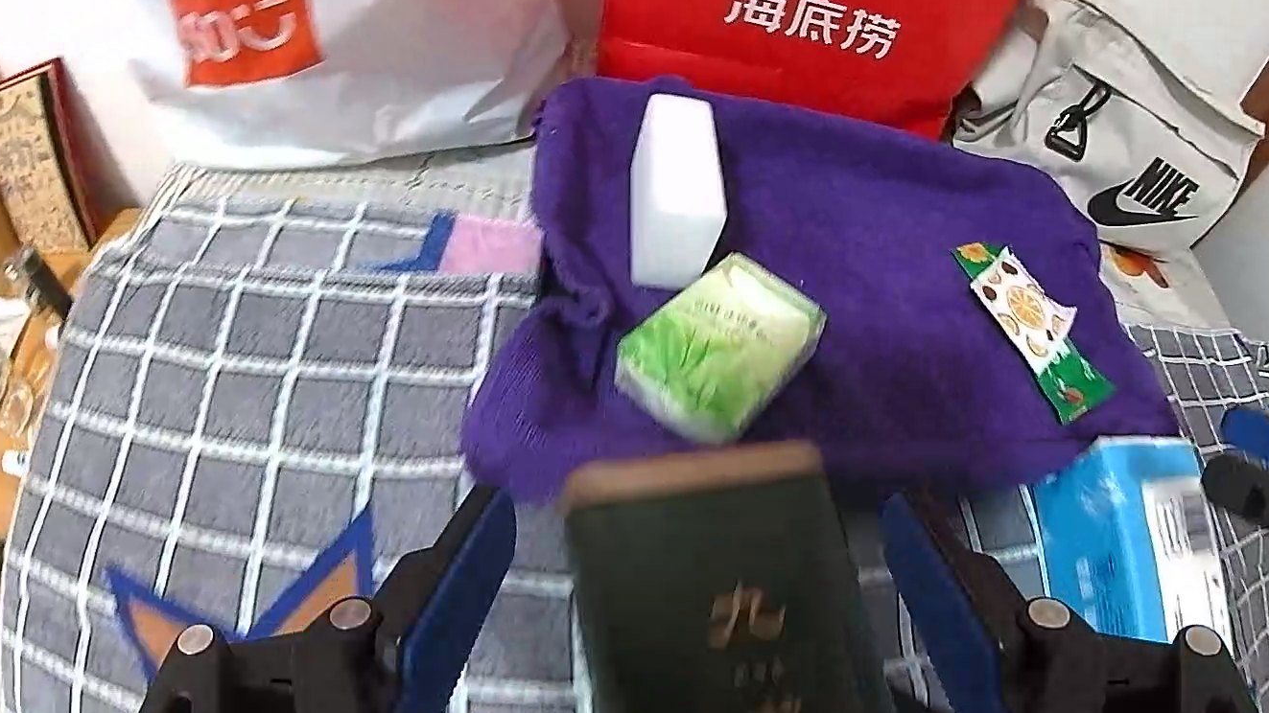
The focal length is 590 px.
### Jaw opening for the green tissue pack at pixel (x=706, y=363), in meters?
approximately 0.055 m

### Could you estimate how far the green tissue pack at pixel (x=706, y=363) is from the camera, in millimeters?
approximately 219 mm

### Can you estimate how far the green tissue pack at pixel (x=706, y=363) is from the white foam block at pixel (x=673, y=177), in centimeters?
approximately 7.7 cm

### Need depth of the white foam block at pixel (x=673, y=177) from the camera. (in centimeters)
approximately 23.3 cm

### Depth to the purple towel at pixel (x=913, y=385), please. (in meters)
approximately 0.271 m

